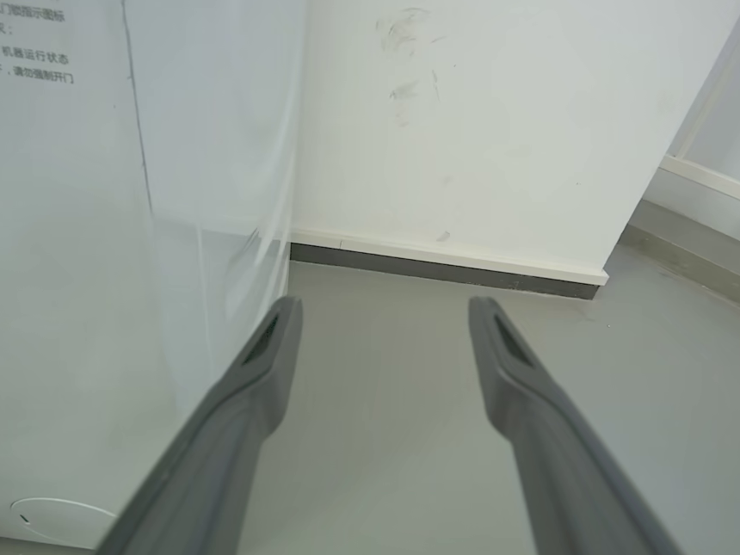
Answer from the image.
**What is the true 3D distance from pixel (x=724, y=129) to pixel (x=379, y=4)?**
approximately 114.0cm

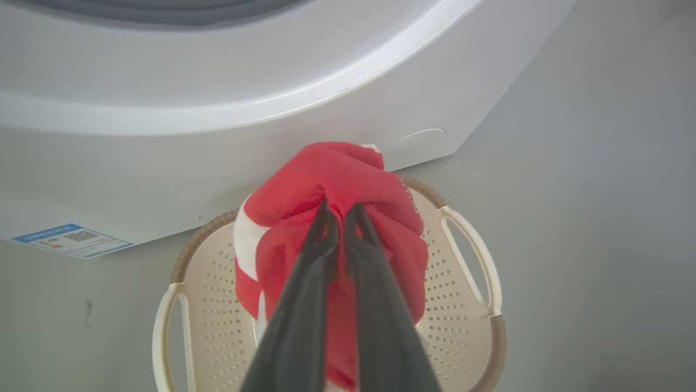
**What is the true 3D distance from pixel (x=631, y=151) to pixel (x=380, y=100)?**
approximately 64.2cm

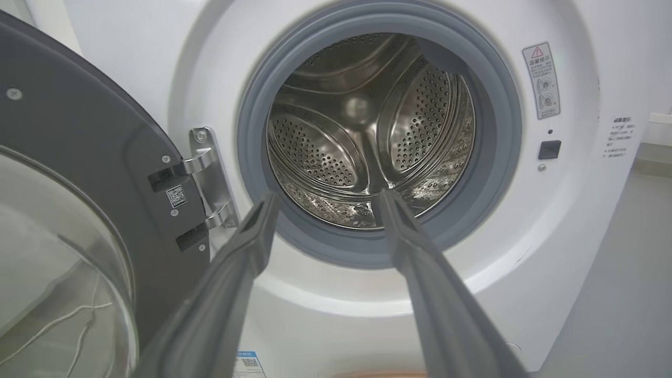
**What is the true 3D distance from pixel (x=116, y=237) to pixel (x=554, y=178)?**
approximately 49.1cm

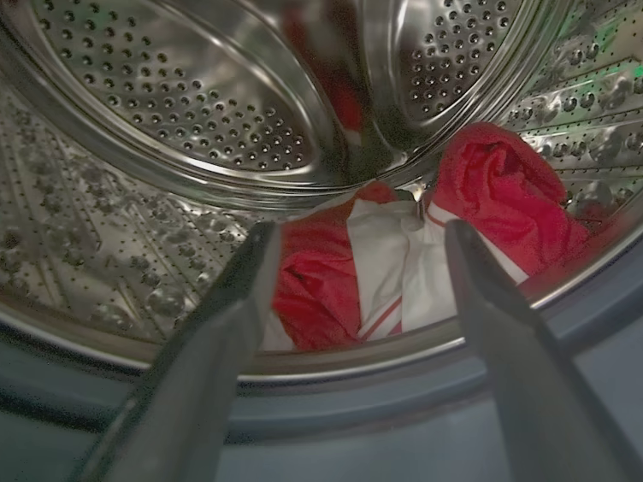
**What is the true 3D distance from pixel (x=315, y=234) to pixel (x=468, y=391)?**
approximately 18.1cm

